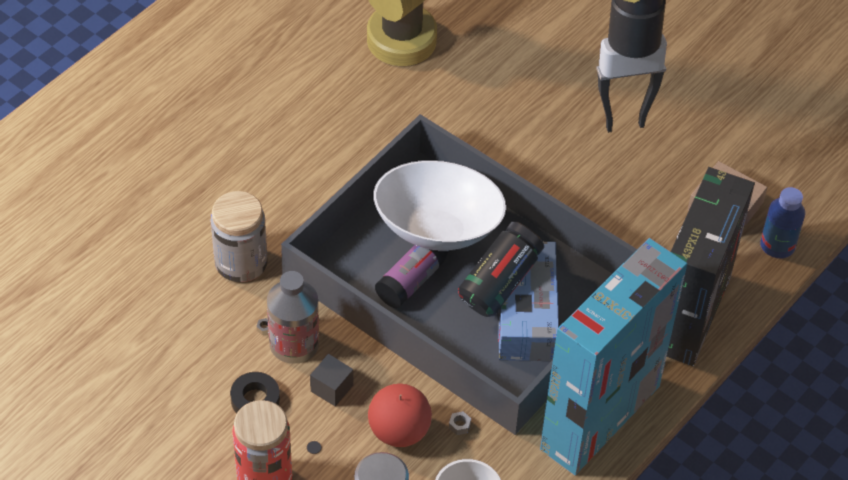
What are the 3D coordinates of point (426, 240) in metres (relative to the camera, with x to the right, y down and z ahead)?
(0.003, 0.001, 2.639)

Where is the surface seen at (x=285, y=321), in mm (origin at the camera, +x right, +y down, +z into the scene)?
(-179, 105, 2573)

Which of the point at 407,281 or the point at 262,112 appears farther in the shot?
the point at 262,112

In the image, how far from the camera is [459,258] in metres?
2.760

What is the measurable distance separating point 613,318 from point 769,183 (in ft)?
1.925

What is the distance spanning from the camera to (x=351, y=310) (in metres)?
2.668

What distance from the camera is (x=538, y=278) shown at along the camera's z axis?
2.672m

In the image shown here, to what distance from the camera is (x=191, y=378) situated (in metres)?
2.632

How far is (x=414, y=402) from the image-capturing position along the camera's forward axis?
2.534 meters

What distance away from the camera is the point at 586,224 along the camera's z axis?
271.5cm

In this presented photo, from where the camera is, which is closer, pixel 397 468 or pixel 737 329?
pixel 397 468

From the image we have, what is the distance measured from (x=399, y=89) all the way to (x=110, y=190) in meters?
0.455

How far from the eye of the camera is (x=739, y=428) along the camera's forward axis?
11.606 ft

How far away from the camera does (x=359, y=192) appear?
277.7cm

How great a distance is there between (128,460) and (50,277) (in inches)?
12.45

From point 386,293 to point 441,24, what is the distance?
0.531 metres

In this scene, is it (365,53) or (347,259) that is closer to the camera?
(347,259)
